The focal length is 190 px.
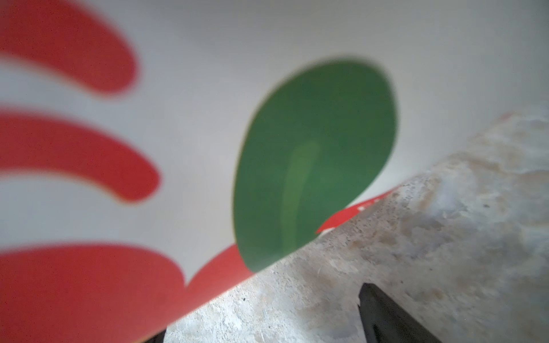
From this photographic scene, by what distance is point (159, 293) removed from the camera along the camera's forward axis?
6.9 cm

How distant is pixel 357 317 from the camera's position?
0.358 feet

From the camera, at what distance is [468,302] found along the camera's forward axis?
0.087 meters

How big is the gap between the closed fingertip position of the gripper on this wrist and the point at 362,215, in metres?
0.079

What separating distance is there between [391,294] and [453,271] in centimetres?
3.0

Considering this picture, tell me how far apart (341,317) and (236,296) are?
0.086 metres

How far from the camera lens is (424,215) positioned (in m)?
0.107

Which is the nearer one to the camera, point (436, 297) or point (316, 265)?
point (436, 297)

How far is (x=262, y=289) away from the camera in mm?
151

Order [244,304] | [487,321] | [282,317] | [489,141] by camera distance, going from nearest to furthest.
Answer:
[487,321] → [489,141] → [282,317] → [244,304]

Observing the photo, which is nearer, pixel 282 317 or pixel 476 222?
pixel 476 222

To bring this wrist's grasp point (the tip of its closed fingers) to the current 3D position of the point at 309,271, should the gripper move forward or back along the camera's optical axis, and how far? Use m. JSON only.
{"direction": "forward", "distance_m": 0.040}

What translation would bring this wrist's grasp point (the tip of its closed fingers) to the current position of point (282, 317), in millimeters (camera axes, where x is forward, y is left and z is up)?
(39, -14, -36)

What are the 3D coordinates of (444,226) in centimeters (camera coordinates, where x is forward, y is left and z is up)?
(10.1, -9.4, -2.1)

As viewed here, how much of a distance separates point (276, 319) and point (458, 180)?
136 millimetres

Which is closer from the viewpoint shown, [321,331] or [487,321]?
[487,321]

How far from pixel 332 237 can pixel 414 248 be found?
1.78 inches

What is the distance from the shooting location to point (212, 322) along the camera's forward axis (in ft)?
0.549

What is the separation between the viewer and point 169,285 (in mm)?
69

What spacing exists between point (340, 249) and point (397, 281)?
3.3cm

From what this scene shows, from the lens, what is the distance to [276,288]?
0.472 feet

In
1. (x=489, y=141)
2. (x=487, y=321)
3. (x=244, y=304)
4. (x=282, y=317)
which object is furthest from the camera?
(x=244, y=304)

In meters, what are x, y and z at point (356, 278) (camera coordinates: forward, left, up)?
(0.116, -0.055, -0.053)

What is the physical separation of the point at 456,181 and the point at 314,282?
9.8 centimetres

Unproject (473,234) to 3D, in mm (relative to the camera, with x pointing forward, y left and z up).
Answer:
(93, -102, -23)

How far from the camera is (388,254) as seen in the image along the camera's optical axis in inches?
4.35

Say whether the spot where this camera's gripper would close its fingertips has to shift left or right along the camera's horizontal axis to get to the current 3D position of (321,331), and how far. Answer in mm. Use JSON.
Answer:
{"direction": "right", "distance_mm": 36}
